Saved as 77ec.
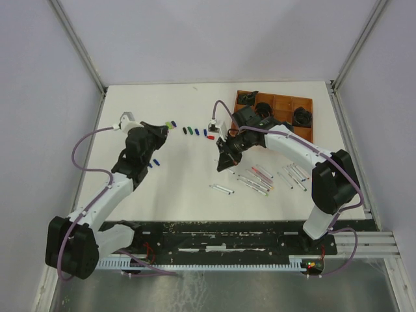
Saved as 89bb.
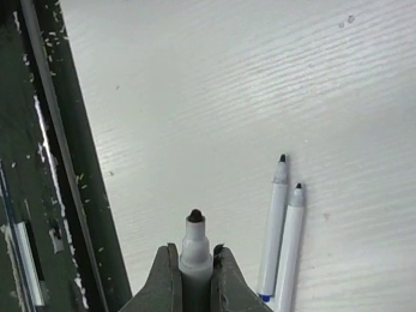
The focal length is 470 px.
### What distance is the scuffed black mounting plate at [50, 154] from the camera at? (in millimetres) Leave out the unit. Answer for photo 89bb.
361

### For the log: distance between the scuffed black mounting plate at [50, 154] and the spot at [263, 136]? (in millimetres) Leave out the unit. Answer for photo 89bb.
176

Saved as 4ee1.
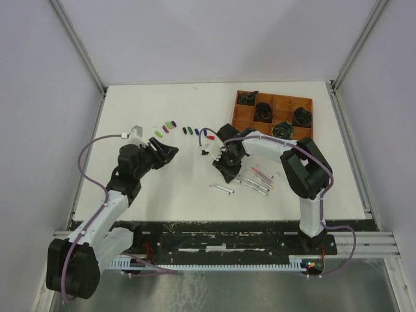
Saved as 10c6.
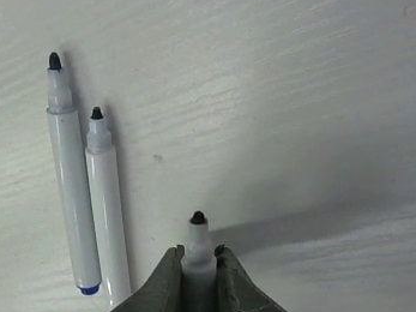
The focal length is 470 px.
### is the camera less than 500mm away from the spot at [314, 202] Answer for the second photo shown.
yes

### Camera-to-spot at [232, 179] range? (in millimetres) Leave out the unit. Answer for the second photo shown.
286

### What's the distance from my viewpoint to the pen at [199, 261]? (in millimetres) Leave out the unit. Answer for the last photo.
124

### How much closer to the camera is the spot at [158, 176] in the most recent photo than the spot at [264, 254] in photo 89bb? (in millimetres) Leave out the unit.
127

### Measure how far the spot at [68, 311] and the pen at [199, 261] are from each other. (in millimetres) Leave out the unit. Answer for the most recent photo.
91

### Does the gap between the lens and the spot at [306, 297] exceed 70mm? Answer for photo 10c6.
yes

